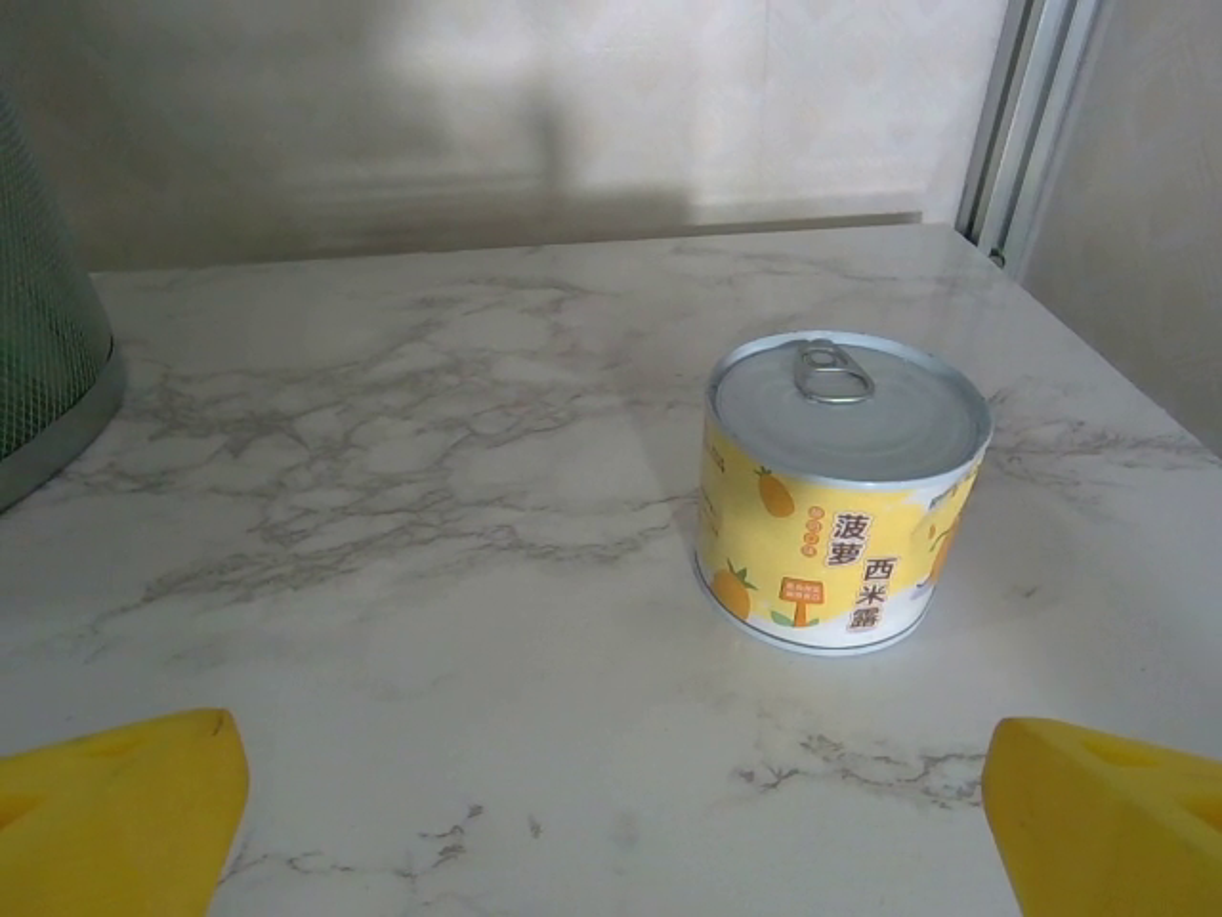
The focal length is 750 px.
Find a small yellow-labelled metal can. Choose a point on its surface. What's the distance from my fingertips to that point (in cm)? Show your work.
Where the fingertips would meet: at (615, 755), depth ≈ 9.3 cm
Small yellow-labelled metal can: at (848, 495), depth ≈ 17.7 cm
Forward = object depth - fingertip depth = 17.7 - 9.3 = 8.4 cm
Right of the fingertips ≈ 5.6 cm
Down from the fingertips ≈ -2.9 cm
Straight-line distance = √(forward² + right² + down²) = √(8.4² + 5.6² + (-2.9)²) = 10.5 cm
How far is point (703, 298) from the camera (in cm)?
38.9
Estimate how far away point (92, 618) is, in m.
0.23
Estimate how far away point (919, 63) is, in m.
0.43
